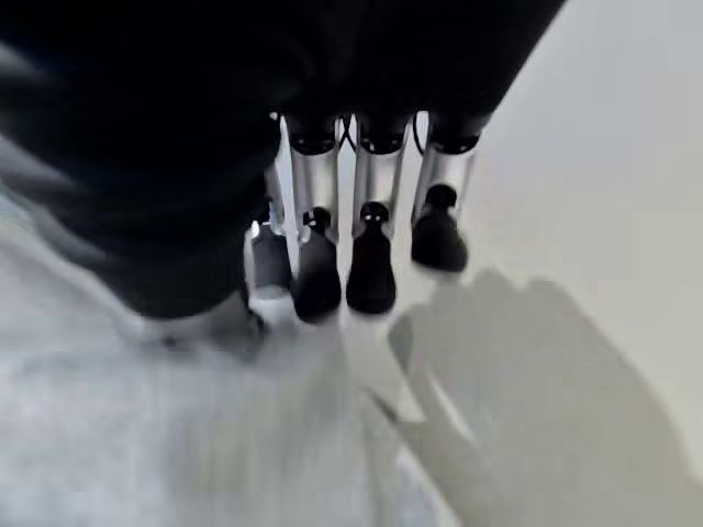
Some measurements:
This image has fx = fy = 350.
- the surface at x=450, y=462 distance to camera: 0.22 m
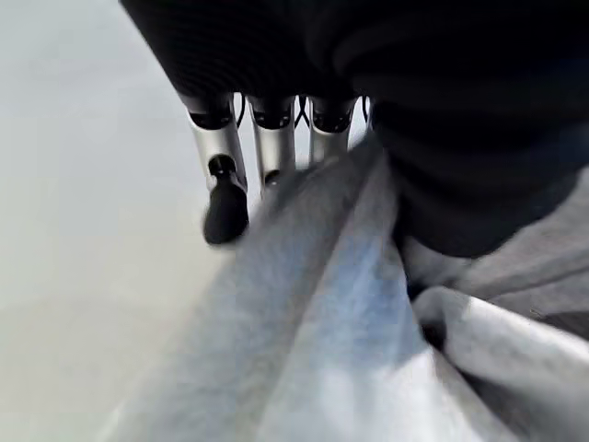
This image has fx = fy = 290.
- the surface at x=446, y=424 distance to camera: 0.09 m
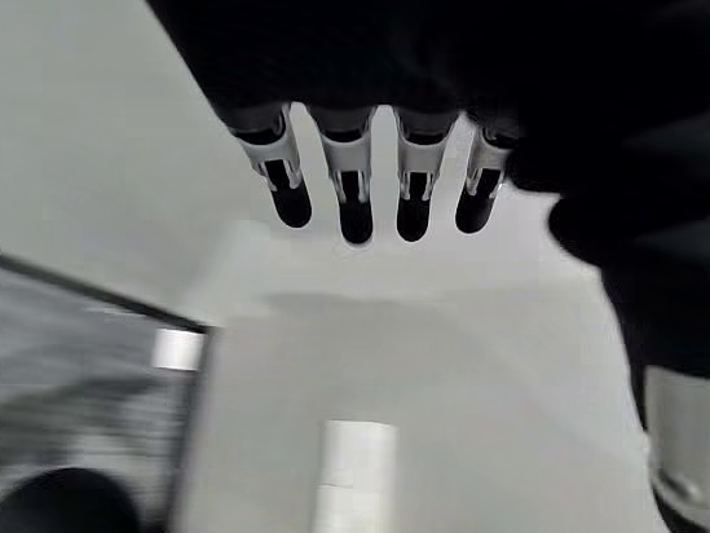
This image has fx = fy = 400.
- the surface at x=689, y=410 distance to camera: 0.11 m
